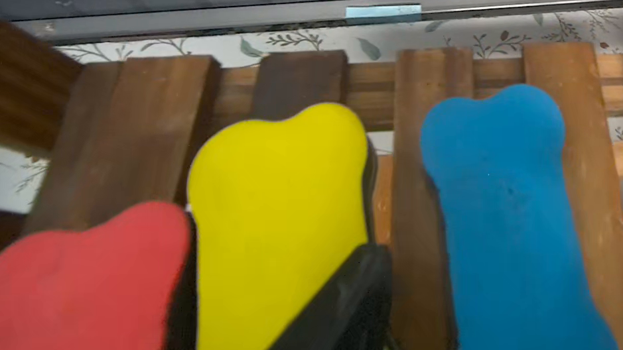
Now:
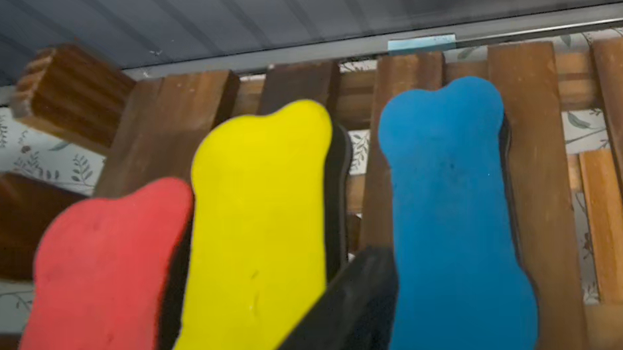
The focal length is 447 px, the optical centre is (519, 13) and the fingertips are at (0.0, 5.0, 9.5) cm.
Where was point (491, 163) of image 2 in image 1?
[556, 187]
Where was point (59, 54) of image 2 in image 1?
out of view
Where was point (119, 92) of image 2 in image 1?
[61, 79]
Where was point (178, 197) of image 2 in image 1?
[173, 226]
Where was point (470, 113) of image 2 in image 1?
[526, 128]
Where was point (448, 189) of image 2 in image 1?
[509, 217]
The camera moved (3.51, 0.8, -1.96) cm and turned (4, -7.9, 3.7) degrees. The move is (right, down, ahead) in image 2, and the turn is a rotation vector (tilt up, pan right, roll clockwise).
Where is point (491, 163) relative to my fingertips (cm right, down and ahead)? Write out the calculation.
Same point in image 1: (556, 187)
Lens distortion: small
Without the rotation = (556, 187) rotated by (-4, 7.9, -3.7) degrees = (634, 224)
Shift in x = 634 − 491 = 143 px
Pixels from centre = 634 − 519 = 115 px
Depth = (focal length × move right − pixels from centre × move ahead) ÷ shift = (447 × 3.51 − 115 × (-1.96)) ÷ 143 = (1568.97 − (-225.4)) ÷ 143 = 1794.37 ÷ 143 = 12.5 cm
Right of the camera ≈ -0.8 cm
Down from the camera ≈ 4.0 cm
From the fingertips = (right, down, depth) − fingertips = (-0.8, 4.0, 12.5) − (0.0, 5.0, 9.5) = (-0.8, -1.0, 3.0) cm
Would the fingertips close on that exact spot? no
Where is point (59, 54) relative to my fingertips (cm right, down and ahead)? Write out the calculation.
Same point in image 1: out of view, so can't triangulate
Depth ≈ 14.2 cm
Right of the camera = (x − centre x) × depth ÷ focal length = (59 − 519) × 14.2 ÷ 447 = -14.6 cm
Down from the camera = (y − centre y) × depth ÷ focal length = (54 − 13) × 14.2 ÷ 447 = 1.3 cm
From the fingertips = (right, down, depth) − fingertips = (-14.6, 1.3, 14.2) − (0.0, 5.0, 9.5) = (-14.6, -3.7, 4.7) cm
Would the fingertips close on that exact spot? no
